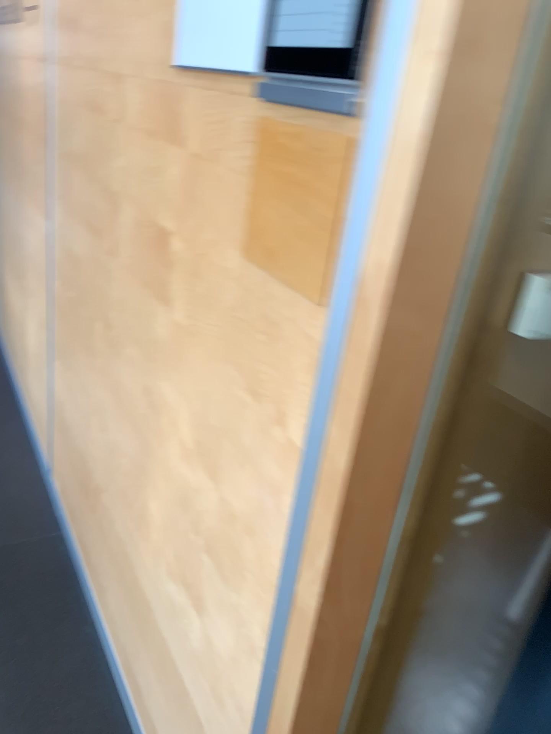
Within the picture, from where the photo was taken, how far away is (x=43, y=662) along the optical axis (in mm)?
1736

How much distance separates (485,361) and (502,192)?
0.25 m

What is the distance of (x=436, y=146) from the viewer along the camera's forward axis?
0.57m

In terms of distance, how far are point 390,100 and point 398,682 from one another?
0.93m

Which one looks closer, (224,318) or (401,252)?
(401,252)

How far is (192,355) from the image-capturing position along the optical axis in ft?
3.49

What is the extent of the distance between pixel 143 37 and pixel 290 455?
3.04 feet

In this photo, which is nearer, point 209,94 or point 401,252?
point 401,252

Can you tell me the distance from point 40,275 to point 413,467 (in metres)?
2.03

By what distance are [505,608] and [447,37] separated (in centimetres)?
103

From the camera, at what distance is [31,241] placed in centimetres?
236

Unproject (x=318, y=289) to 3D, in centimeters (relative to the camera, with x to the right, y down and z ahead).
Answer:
(5, -8, 70)

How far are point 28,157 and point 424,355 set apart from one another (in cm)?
211

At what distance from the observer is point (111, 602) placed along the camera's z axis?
1.62 metres

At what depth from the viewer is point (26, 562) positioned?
82.0 inches

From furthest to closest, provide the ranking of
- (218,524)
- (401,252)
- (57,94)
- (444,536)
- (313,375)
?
1. (57,94)
2. (218,524)
3. (444,536)
4. (313,375)
5. (401,252)

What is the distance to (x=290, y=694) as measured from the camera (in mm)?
818

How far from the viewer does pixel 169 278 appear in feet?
3.74

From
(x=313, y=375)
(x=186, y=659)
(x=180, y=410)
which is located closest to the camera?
(x=313, y=375)

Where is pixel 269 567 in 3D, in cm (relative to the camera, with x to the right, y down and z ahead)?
(-1, 29, 85)

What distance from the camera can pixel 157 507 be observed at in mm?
1288

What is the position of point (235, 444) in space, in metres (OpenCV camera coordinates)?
(-0.06, 0.13, 0.93)

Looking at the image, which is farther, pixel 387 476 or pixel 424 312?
pixel 387 476
